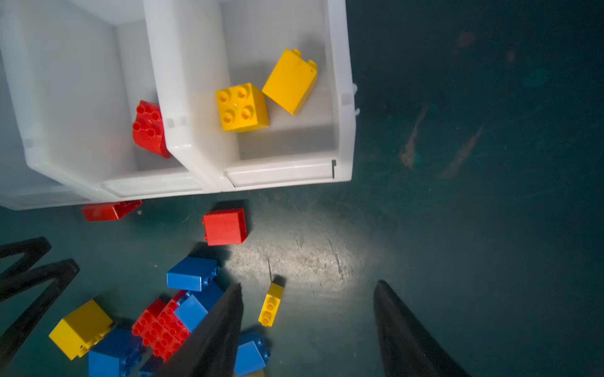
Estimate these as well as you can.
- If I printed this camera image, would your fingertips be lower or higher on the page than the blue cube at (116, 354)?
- higher
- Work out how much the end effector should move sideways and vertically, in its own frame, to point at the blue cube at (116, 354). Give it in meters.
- 0.210 meters to the left / 0.190 meters down
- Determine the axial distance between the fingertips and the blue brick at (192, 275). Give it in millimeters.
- ~89 millimeters
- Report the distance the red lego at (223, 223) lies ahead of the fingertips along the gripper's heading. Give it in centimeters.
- ~11.5 centimeters
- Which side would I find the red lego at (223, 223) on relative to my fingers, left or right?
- left
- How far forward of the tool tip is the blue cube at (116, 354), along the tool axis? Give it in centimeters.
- ~7.0 centimeters
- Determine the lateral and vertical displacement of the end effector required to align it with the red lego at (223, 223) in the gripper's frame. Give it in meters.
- 0.080 meters to the left / 0.052 meters down
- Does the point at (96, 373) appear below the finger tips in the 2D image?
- yes
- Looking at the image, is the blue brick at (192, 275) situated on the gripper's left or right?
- left
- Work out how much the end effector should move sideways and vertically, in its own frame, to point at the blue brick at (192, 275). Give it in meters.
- 0.110 meters to the left / 0.093 meters down
